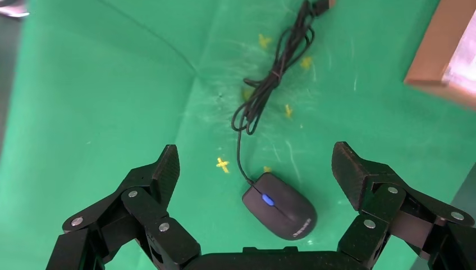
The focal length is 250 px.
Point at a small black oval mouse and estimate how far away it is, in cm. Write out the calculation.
Pixel: (279, 206)
Edges: (266, 227), (295, 190)
Size in the image = sqrt((295 - 266)^2 + (227 - 190)^2) = 47 px
Real size ≈ 6.0 cm
Depth = focal length * real size / size in the image = 250 * 6.0 / 47 = 31.9 cm
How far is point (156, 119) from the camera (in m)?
0.259
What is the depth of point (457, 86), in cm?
30.5
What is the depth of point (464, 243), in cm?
7.8
